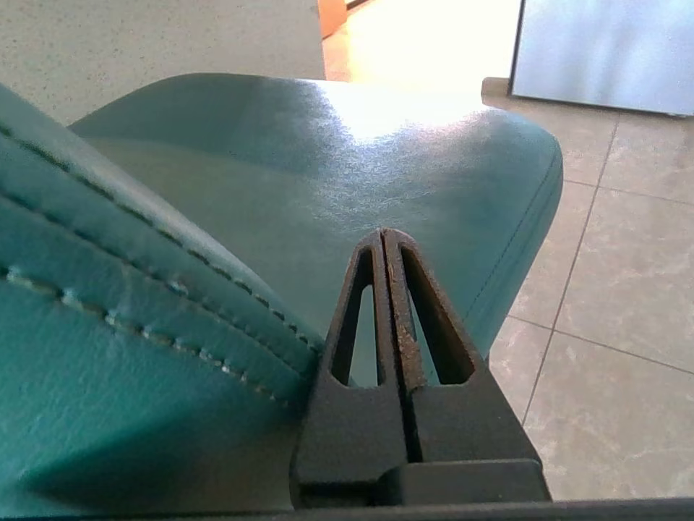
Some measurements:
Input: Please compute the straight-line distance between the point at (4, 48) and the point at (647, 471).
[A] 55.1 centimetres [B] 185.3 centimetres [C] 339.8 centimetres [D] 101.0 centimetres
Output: D
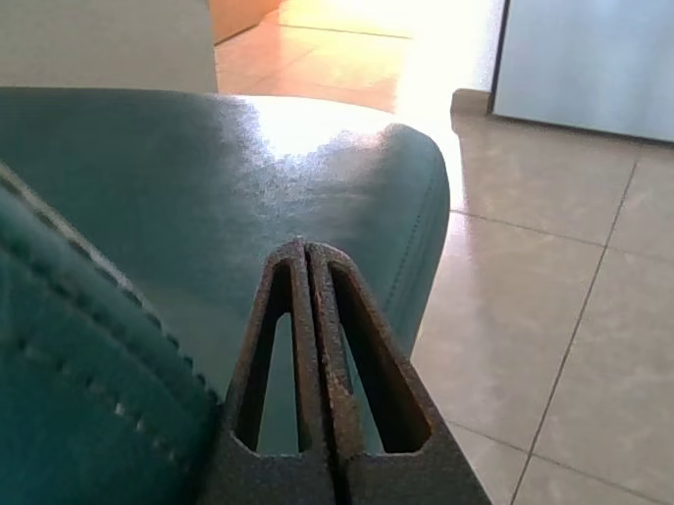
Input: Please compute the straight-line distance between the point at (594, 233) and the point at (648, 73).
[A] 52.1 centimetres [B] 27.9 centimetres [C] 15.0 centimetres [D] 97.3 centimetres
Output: A
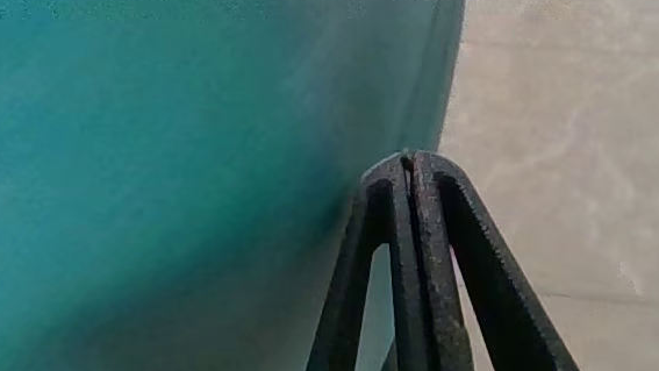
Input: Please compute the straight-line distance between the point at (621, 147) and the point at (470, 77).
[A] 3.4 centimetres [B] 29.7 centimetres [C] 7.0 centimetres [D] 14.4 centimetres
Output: B
